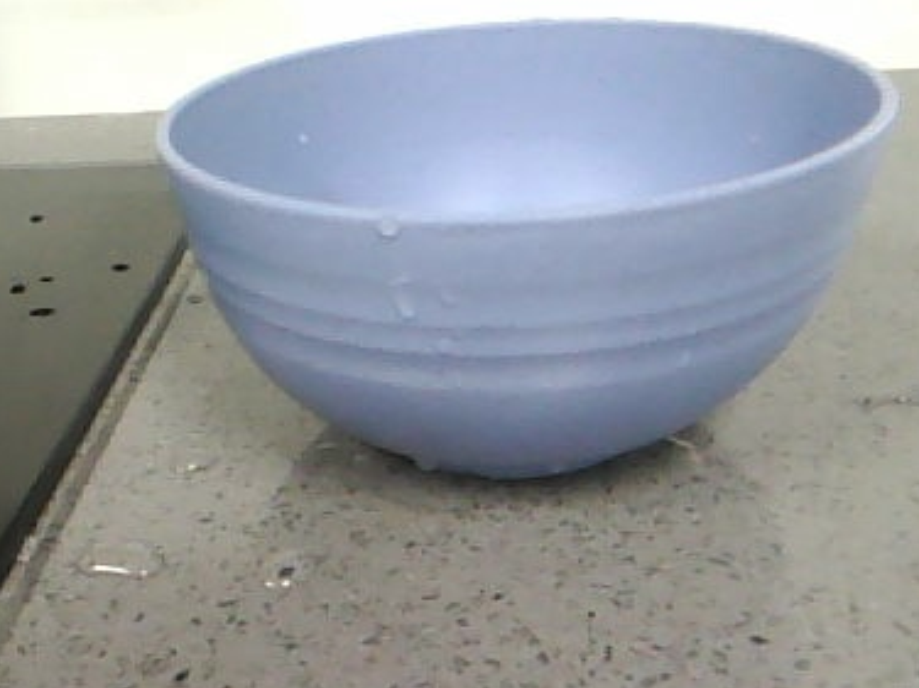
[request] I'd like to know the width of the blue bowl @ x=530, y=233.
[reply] 11.8 cm
